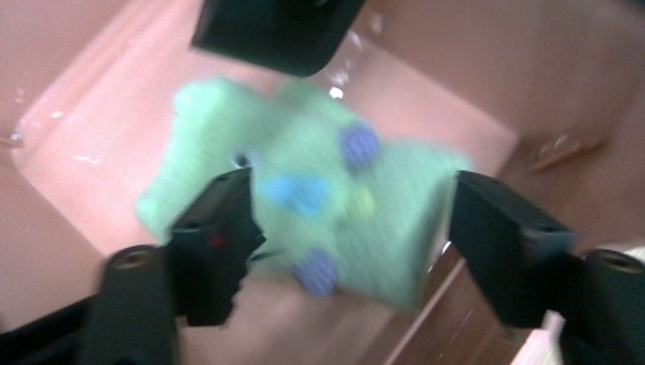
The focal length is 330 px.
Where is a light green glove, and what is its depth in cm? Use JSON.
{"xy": [320, 221], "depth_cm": 11.9}
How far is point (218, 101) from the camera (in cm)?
12.1
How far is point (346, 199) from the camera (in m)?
0.120
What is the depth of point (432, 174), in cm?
10.9
